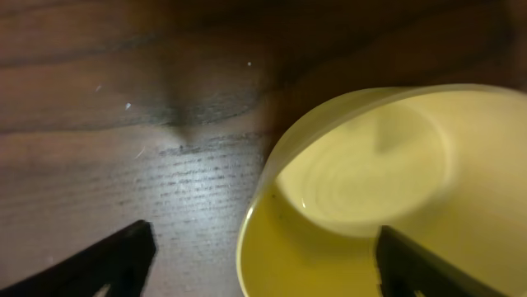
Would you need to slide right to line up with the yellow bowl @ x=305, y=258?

yes

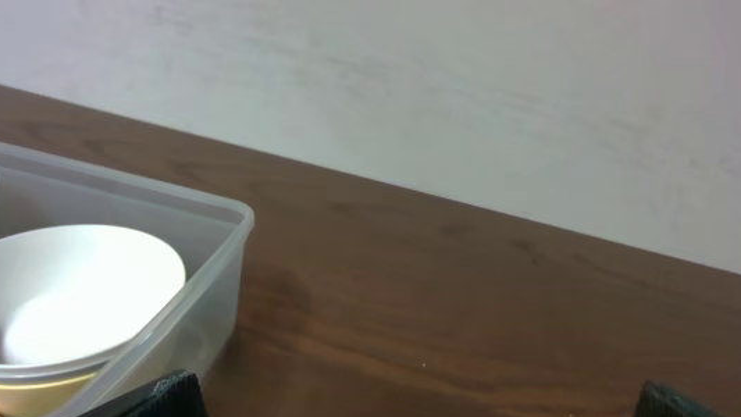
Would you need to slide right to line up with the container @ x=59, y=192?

no

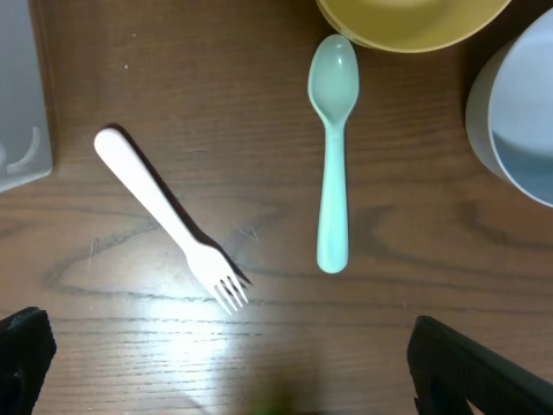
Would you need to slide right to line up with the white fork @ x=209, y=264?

no

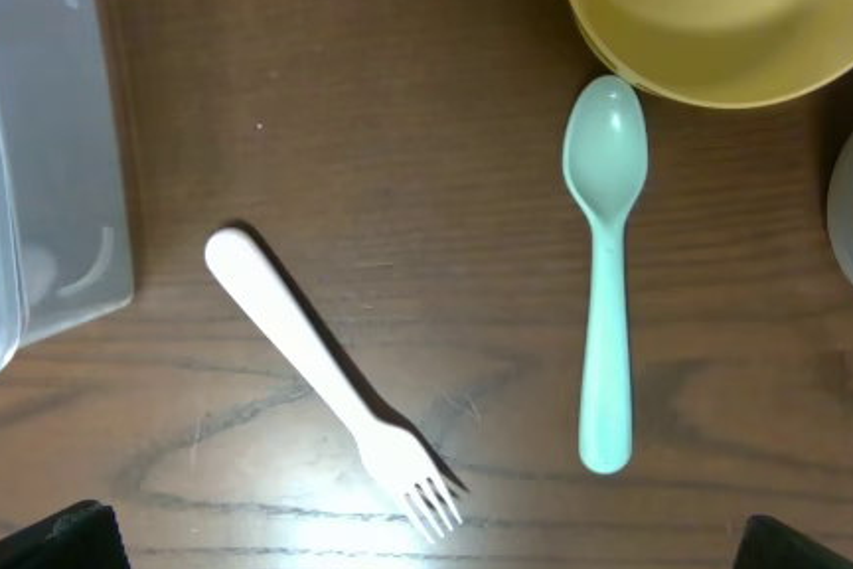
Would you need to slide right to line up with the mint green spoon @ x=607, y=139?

yes

